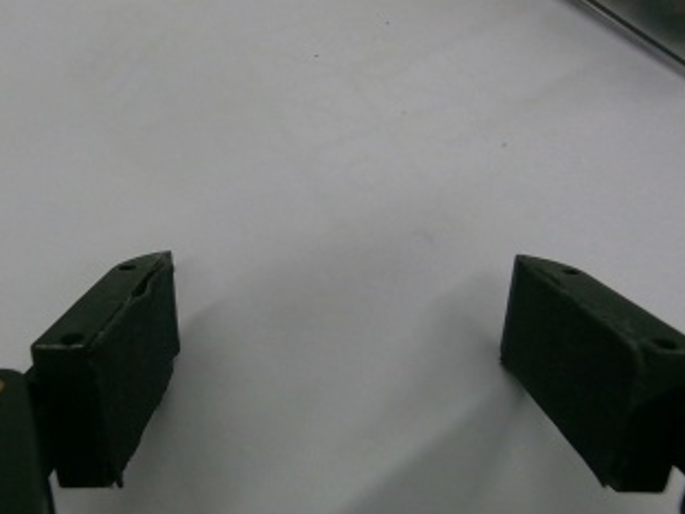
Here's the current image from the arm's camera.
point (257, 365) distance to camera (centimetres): 13
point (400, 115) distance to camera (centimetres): 20
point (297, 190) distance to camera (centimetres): 17
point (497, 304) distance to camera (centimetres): 16
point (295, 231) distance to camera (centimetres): 16
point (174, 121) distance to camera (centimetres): 18
